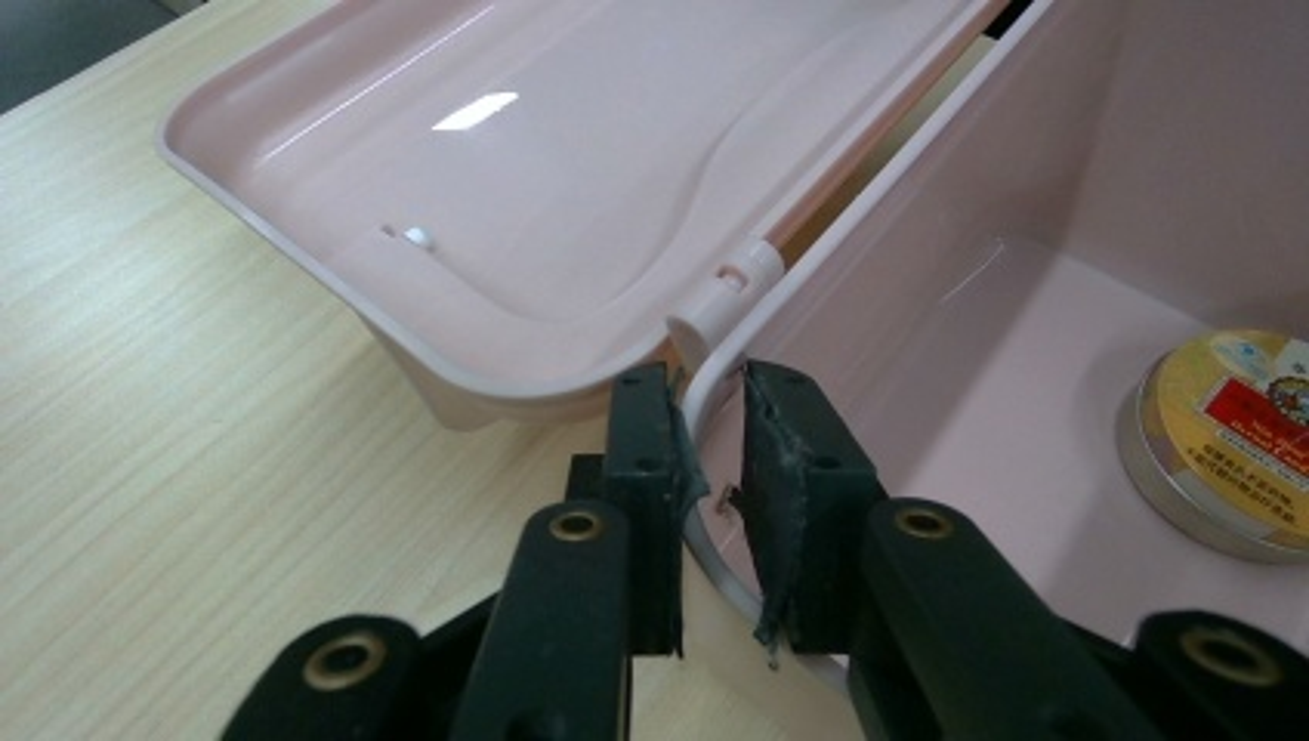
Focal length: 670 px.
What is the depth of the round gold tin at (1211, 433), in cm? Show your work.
Real size ≈ 7.4 cm
Opposite edges: (1211, 331), (1211, 548)
Size in pixels = 548 − 331 = 217 px
Depth = focal length × real size ÷ size in pixels = 670 × 7.4 ÷ 217 = 22.8 cm
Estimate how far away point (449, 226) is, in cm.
17.2
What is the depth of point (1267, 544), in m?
0.20
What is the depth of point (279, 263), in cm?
28.0
